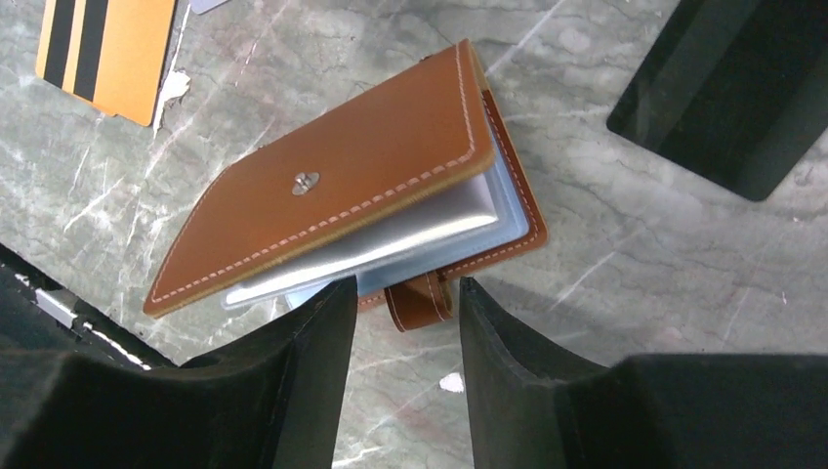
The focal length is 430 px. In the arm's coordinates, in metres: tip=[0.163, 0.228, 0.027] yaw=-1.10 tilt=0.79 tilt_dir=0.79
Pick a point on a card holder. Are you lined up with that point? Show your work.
Card holder: at (403, 146)
Where the gripper would land if lowered straight down: (407, 283)
Offset right in the image: about 0.015 m
Offset up in the image: about 0.045 m
Image right, in the arm's axes = (cos(yaw), sin(yaw)) = (cos(-1.10), sin(-1.10)) = (0.454, -0.891)
Image up, in the arm's axes = (-sin(yaw), cos(yaw)) = (0.891, 0.454)
Move = offset right * image right + offset up * image up = 0.015 * (0.454, -0.891) + 0.045 * (0.891, 0.454) = (0.047, 0.007) m
Target = tip + move = (0.163, 0.228) + (0.047, 0.007) = (0.210, 0.235) m
Length of the move = sqrt(0.047^2 + 0.007^2) = 0.048 m
Lined up (within 0.02 m)? 0.048 >= 0.02, so no
